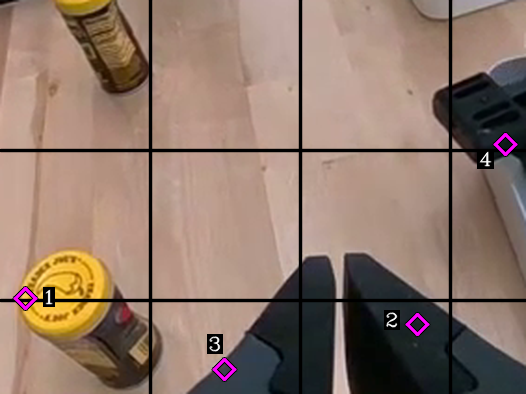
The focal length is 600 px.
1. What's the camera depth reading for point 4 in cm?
32.3 cm from the camera.
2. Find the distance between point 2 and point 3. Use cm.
Around 2.7 cm, point to point.
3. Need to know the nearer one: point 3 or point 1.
Point 3 is nearer the lens.
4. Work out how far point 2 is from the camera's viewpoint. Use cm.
It's roughly 7.8 cm from the lens.
